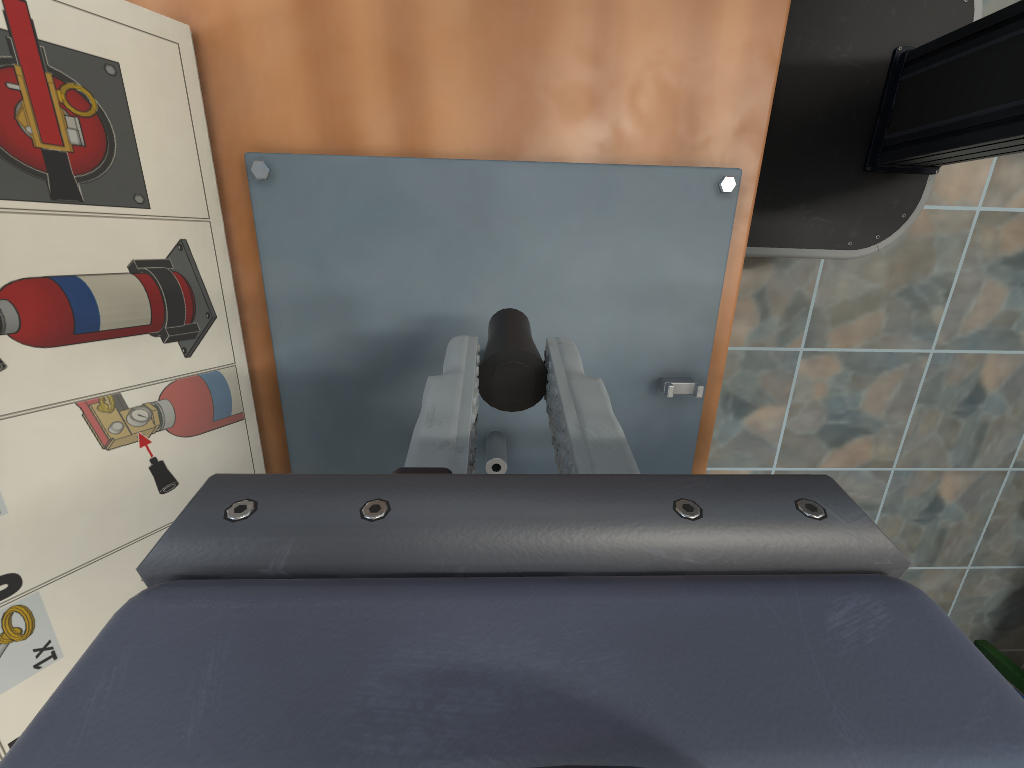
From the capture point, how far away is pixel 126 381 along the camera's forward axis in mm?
216

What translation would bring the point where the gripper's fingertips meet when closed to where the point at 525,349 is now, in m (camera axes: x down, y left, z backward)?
(-0.003, -0.005, 0.018)

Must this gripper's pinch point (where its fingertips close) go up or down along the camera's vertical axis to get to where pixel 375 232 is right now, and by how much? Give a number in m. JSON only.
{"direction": "up", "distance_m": 0.076}

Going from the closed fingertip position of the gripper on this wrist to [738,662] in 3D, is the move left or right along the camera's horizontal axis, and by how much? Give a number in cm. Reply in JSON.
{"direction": "right", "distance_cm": 2.6}

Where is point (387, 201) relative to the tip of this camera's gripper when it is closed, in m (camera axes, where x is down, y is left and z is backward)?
(-0.091, 0.068, -0.077)

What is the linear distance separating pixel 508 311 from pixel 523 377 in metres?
0.042

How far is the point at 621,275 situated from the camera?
0.847ft

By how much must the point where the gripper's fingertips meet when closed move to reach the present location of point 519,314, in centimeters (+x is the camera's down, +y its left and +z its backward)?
(-2.0, -0.3, -1.7)

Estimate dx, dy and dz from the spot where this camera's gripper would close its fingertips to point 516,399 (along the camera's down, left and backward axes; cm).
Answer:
(1.4, -0.2, 1.0)

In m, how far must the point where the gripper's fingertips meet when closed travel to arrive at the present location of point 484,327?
0.105

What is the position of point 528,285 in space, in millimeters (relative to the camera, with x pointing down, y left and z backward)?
(-58, -10, -258)

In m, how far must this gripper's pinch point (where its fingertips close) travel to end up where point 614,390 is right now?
0.135

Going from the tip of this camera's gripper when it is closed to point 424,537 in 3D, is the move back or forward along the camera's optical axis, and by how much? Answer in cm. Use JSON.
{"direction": "back", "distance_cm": 9.8}

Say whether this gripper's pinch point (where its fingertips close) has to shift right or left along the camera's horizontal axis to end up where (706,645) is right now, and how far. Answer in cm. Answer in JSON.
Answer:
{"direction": "right", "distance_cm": 2.3}

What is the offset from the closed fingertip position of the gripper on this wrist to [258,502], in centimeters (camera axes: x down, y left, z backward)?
(2.8, 4.0, 9.3)

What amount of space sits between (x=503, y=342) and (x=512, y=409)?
0.024 m

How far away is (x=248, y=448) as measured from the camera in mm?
278

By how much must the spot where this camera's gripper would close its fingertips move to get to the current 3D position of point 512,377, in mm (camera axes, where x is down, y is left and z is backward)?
(7, 0, 15)

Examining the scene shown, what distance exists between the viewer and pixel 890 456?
1.239 meters
